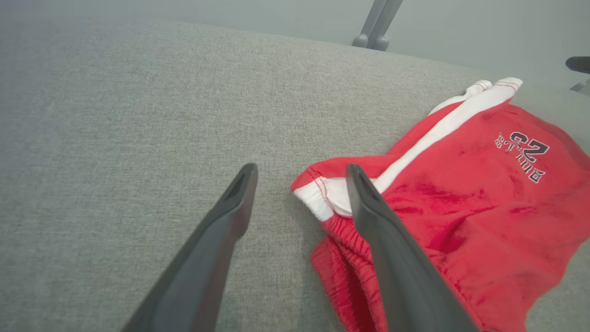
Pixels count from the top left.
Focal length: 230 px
whats closer to the camera point (x=303, y=150) or point (x=513, y=25)
Answer in JSON.
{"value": "point (x=303, y=150)"}
Find the distance between point (x=271, y=98) and the camera. Report lengths in cm. Answer in JSON.
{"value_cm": 19.9}
What's the depth of point (x=282, y=92) in this frame? Report lengths in cm. Answer in JSON.
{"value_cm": 20.5}
dist point (x=513, y=25) to point (x=275, y=282)? Report lengths in cm. Answer in JSON.
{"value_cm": 88.1}
